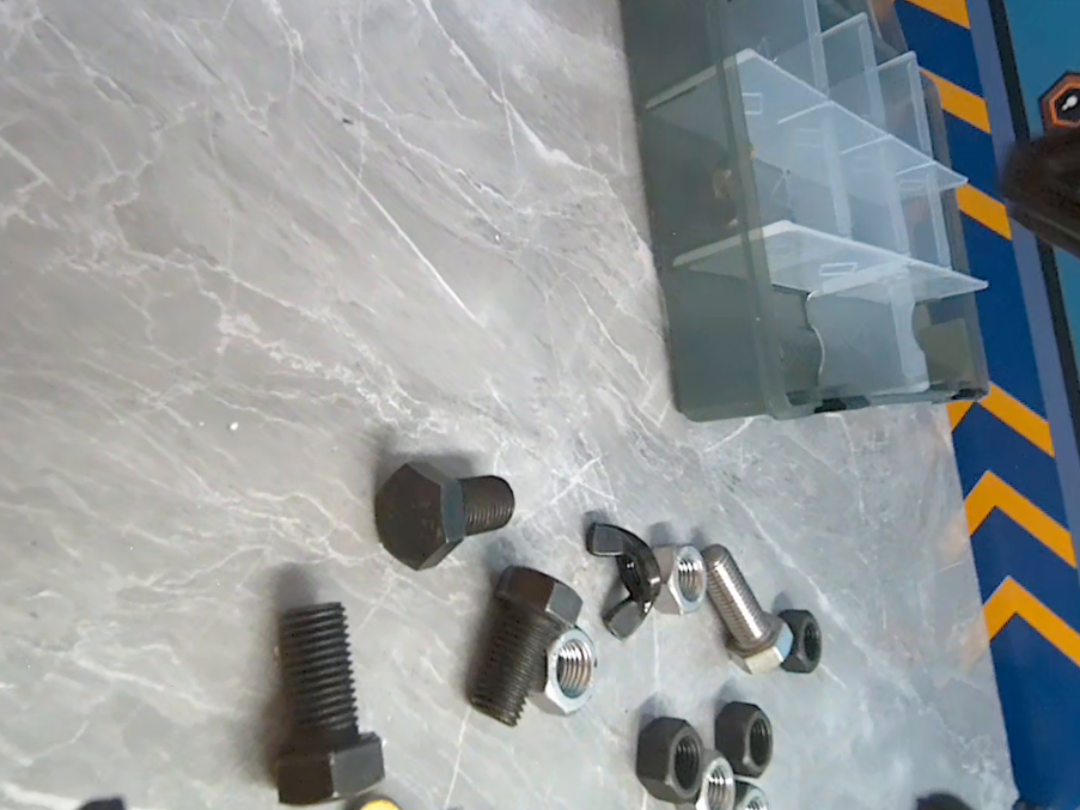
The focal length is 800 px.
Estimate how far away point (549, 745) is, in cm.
25.8
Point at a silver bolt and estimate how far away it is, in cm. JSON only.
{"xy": [755, 631], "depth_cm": 33.1}
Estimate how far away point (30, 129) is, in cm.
17.2
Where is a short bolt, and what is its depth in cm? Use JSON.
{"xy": [331, 761], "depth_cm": 17.6}
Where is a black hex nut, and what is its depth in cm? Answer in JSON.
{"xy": [738, 731], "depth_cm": 31.8}
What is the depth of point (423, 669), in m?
0.226
